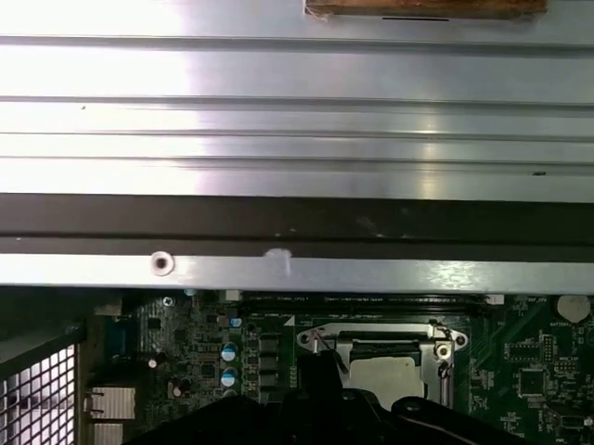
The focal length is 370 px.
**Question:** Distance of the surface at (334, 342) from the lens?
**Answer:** 21.6 cm.

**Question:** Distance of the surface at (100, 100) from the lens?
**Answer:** 24.5 cm.

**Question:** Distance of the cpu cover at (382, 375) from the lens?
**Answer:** 21.3 cm.

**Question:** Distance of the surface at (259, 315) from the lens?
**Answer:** 22.1 cm.

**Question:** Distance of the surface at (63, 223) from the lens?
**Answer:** 7.1 cm.

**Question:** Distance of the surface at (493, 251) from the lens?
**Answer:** 7.2 cm.

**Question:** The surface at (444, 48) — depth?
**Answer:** 24.5 cm.

